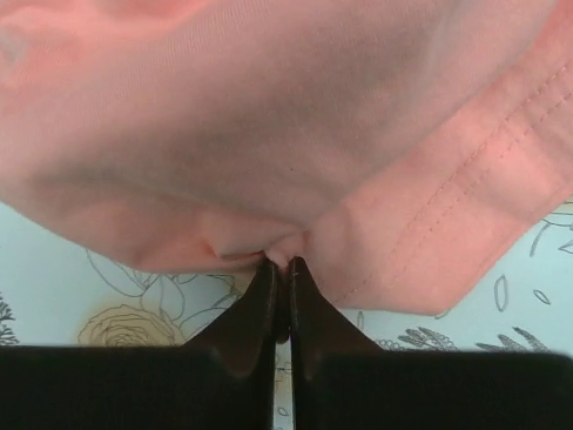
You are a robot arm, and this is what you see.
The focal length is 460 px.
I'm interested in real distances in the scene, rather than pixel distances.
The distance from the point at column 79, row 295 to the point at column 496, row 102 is fifteen centimetres.
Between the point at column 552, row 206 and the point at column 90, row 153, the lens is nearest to the point at column 90, row 153.
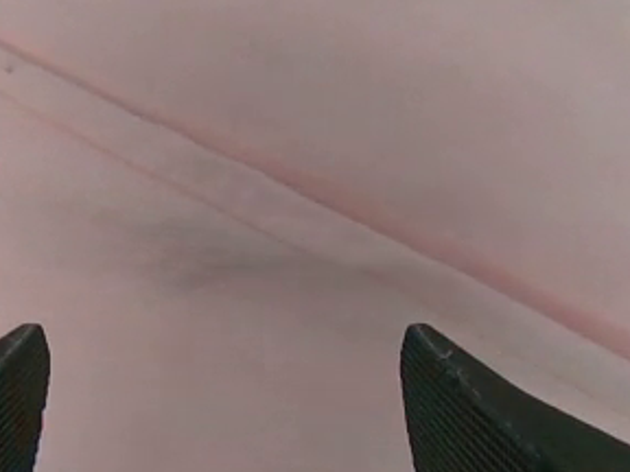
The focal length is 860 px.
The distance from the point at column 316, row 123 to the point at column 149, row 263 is six centimetres.
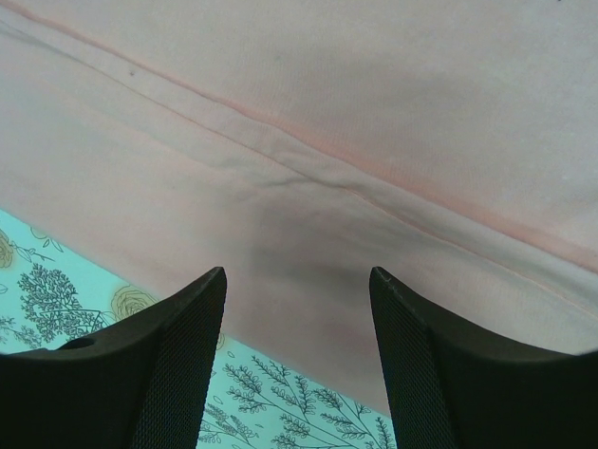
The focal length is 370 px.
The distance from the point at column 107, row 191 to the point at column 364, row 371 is sixteen centimetres.
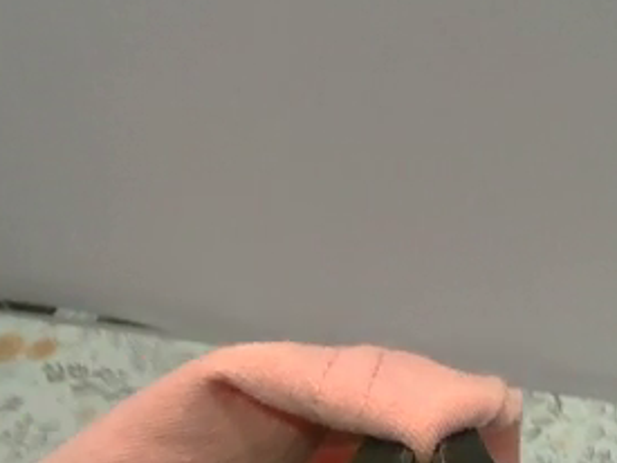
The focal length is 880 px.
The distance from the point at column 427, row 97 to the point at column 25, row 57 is thirty-one centimetres.
